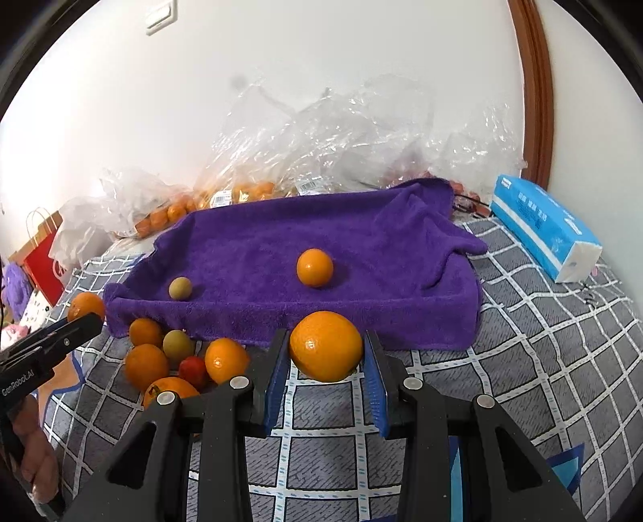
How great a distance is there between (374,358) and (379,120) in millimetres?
280

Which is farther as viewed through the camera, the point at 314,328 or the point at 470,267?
the point at 470,267

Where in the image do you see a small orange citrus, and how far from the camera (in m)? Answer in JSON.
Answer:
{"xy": [314, 267], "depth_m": 0.207}

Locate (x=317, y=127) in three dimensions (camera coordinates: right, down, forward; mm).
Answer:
(-12, -226, 336)

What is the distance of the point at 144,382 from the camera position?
132mm

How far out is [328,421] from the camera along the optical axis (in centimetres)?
12.7

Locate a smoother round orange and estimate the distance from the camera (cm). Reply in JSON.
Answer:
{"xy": [326, 346], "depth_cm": 9.8}

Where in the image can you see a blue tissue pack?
(543,229)

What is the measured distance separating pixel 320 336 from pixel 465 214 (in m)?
0.299

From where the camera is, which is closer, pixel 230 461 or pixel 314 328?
pixel 230 461

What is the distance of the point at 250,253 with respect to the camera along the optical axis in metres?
0.280

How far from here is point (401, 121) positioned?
25.1cm

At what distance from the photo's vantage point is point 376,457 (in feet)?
0.343

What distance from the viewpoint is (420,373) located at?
144 millimetres

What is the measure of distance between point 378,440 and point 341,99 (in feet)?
1.576

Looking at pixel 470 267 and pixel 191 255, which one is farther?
pixel 191 255

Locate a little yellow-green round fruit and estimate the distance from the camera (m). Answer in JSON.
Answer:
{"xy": [180, 288], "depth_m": 0.213}

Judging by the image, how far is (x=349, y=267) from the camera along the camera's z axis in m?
0.236

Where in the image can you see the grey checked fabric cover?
(543, 382)

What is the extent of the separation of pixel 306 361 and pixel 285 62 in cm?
48.4

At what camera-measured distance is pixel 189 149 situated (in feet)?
1.381

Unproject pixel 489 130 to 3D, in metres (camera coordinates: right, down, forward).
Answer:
(0.280, -0.244, 0.300)

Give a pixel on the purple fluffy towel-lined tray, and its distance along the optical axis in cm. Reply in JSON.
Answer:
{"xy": [402, 261], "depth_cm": 23.1}
